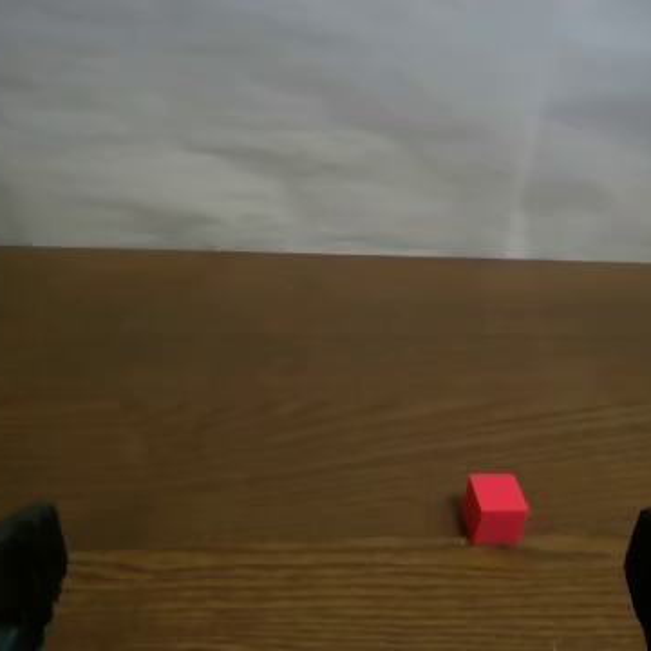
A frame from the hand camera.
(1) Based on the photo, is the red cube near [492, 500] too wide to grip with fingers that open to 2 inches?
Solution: No.
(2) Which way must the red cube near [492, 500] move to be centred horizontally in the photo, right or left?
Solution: left
